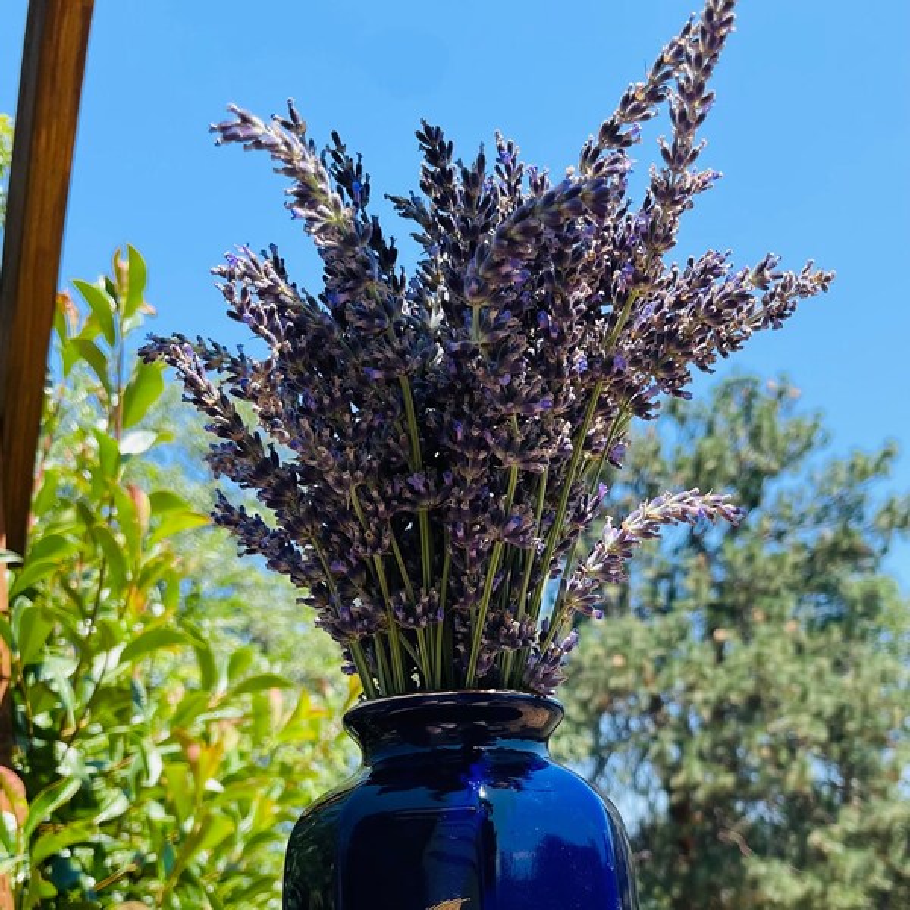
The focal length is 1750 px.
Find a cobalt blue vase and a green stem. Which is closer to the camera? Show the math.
Cobalt blue vase: at (458, 816), depth ≈ 46.3 cm
Green stem: at (569, 558), depth ≈ 51.3 cm
Compare the depths: 46.3 < 51.3
Closer to the camera: cobalt blue vase
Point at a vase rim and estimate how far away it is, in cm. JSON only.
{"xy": [452, 719], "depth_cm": 47.9}
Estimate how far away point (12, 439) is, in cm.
64.3
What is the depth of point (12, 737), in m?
0.603
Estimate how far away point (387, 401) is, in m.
0.493
